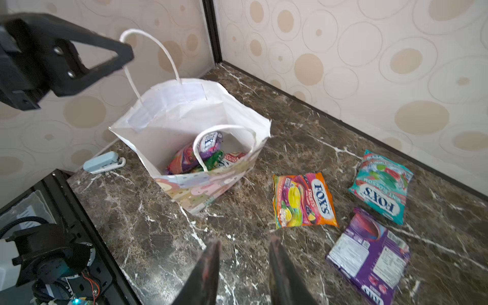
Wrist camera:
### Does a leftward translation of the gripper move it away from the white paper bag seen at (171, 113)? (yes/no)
No

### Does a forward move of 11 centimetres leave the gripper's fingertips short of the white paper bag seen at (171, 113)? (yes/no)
Yes

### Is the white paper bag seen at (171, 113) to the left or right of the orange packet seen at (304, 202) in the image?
Left

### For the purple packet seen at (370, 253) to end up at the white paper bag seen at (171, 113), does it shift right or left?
Left

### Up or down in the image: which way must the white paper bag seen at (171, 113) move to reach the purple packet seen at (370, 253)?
Down

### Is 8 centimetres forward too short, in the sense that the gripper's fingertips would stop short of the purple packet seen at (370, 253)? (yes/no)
Yes

